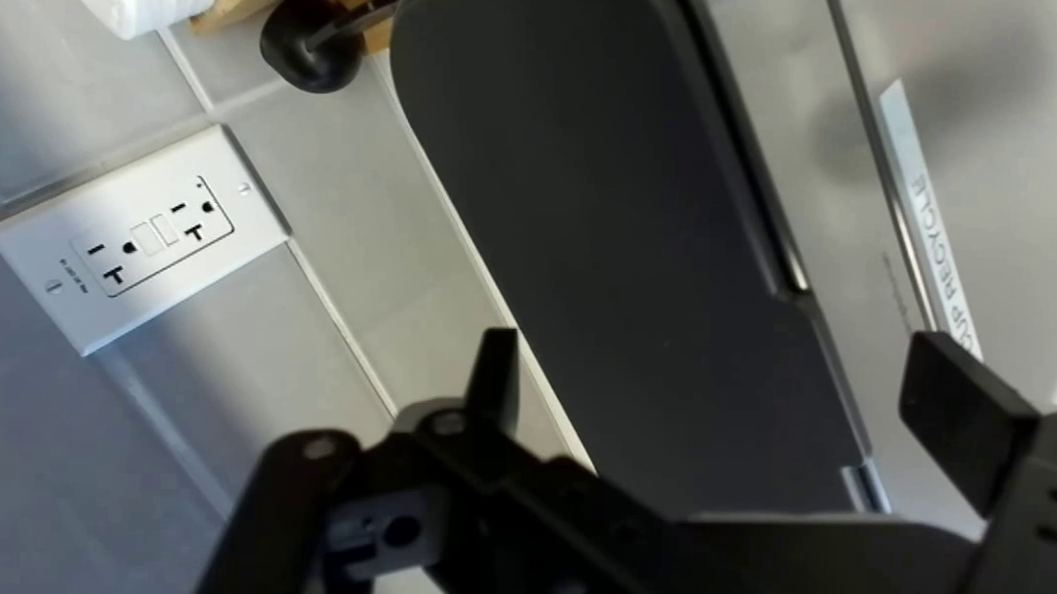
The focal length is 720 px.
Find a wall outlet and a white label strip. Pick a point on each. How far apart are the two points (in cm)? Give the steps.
Wall outlet: at (134, 239), depth ~ 35.0 cm
White label strip: at (893, 102), depth ~ 18.5 cm
Difference in the image plane ~ 29.7 cm
Depth difference = 35.0 - 18.5 = 16.5 cm
Distance = sqrt(difference in the image plane**2 + depth difference**2) = sqrt(29.7**2 + 16.5**2) = 34.0 cm
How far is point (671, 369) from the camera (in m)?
0.20
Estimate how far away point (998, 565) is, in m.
0.08
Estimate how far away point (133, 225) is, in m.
0.35
